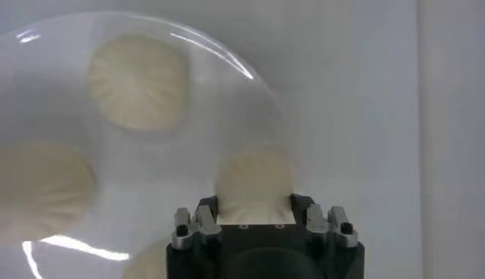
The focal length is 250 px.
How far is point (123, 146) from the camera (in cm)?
22.6
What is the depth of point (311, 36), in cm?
28.5
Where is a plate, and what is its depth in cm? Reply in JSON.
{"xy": [155, 167], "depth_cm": 23.4}
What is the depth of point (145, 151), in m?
0.23
